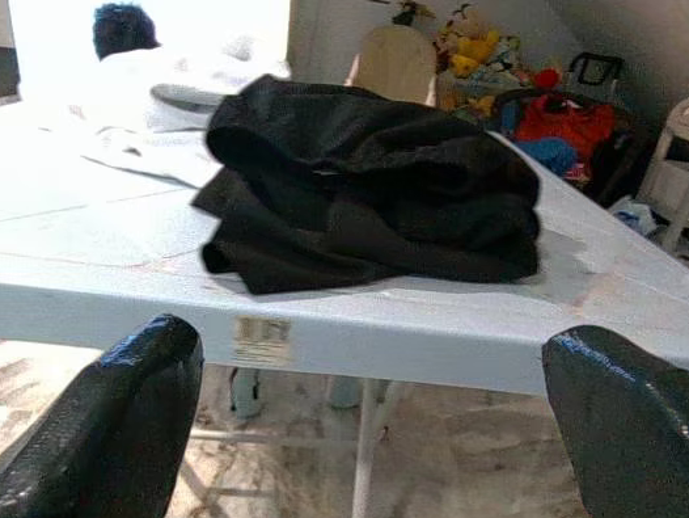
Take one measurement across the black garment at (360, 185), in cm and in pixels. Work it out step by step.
Real span ≈ 28.1 cm
Edges: (206, 185), (539, 185)
Span in pixels = 539 − 206 = 333 px
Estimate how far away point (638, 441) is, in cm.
7.3
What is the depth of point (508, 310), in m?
0.34
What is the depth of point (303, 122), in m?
0.40
